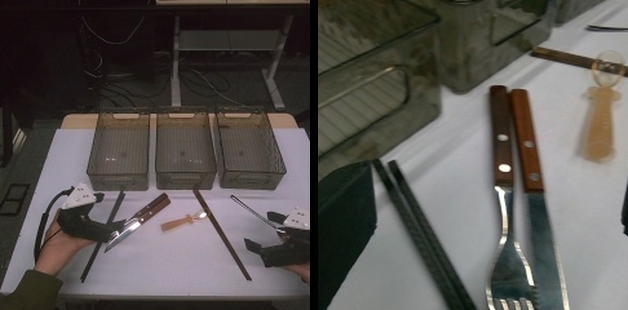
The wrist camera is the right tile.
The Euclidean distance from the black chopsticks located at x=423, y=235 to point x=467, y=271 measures 3.2 cm.
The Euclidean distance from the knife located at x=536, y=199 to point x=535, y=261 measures 3.8 cm.
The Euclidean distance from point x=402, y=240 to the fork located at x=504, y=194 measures 6.7 cm.
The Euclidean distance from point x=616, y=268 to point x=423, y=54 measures 16.9 cm.
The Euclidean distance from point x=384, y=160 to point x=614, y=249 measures 15.7 cm.
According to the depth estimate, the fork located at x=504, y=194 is 17.7 cm from the camera.
